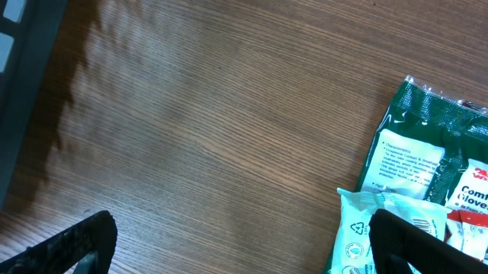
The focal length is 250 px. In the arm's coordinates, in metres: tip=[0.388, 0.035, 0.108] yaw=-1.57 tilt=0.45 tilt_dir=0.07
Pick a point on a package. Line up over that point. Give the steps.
Package: at (424, 213)
Where the gripper would land: (248, 175)
Gap right in the picture ≈ 0.136 m
Gap up in the picture ≈ -0.024 m
Picture right, in the arm's axes = (cos(yaw), sin(yaw)) = (cos(-1.57), sin(-1.57)) = (0.001, -1.000)
Picture up, in the arm's axes = (-sin(yaw), cos(yaw)) = (1.000, 0.001)
Move = gap right · picture right + gap up · picture up = 0.136 · (0.001, -1.000) + (-0.024) · (1.000, 0.001) = (-0.024, -0.136) m
New position = tip + move = (0.388, 0.035) + (-0.024, -0.136) = (0.364, -0.101) m
Length of the move = √((-0.024)² + (-0.136)²) = 0.138 m
Lined up already (within 0.02 m)? 0.138 ≥ 0.02, so no
